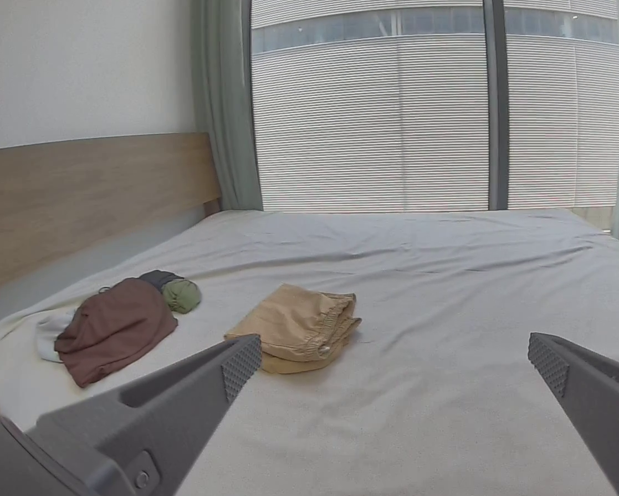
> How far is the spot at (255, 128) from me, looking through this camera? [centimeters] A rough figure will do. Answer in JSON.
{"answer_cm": 169}
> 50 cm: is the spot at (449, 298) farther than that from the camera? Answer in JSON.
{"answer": true}
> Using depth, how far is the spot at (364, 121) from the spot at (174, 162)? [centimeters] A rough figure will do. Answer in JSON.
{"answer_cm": 103}
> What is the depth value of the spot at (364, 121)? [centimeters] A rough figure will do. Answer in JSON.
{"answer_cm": 145}
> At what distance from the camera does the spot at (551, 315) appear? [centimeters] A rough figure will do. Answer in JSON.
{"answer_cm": 49}
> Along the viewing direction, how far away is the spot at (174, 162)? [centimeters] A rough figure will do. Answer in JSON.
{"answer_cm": 145}
